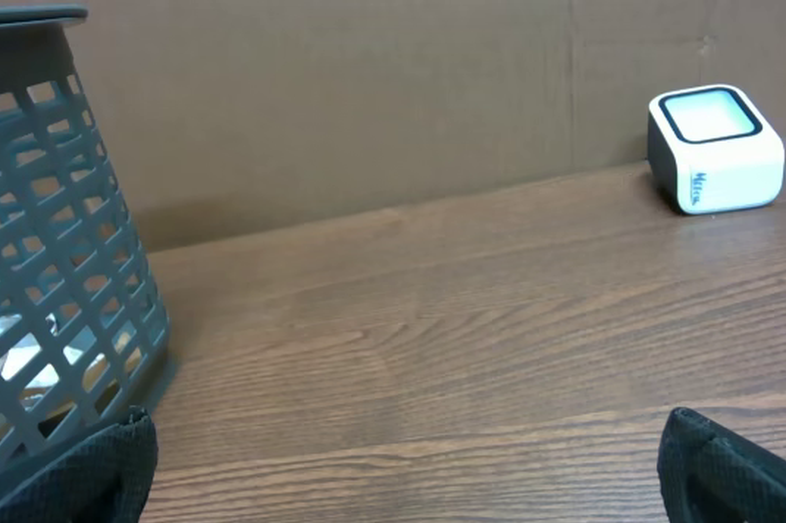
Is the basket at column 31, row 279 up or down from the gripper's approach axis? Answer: Down.
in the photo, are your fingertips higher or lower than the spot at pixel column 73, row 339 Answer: Lower.
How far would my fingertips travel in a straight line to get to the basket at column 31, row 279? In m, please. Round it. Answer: 0.26 metres.
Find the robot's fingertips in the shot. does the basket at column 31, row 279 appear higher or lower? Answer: Higher.
